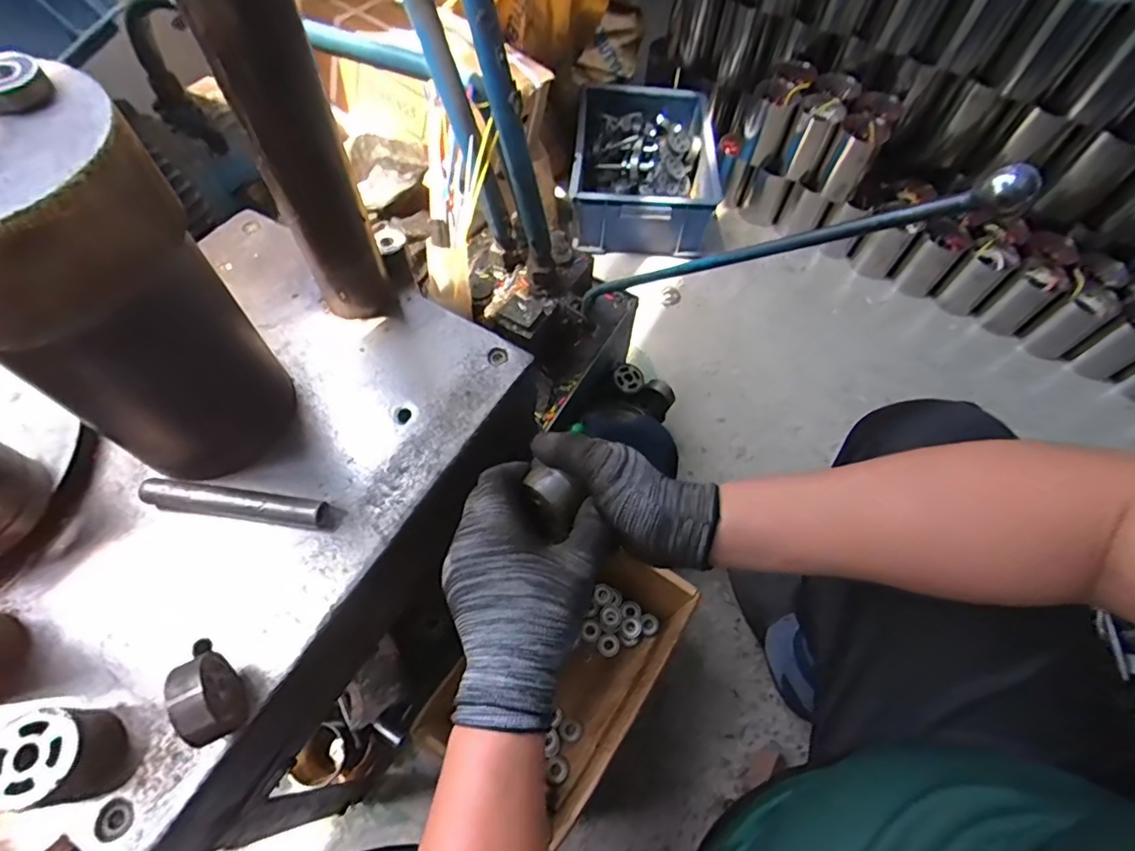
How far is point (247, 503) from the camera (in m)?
0.425
